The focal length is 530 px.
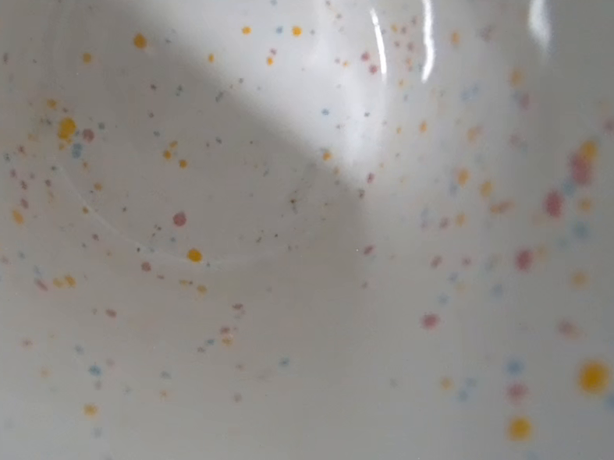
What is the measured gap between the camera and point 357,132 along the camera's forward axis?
0.114 m

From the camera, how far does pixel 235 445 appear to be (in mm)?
68

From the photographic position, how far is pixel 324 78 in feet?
0.370

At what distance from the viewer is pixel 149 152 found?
0.109 metres

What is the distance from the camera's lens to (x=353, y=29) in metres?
0.109

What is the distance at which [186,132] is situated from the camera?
11.0 centimetres

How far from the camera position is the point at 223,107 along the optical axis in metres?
0.110

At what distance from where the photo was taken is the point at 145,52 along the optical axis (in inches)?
4.09
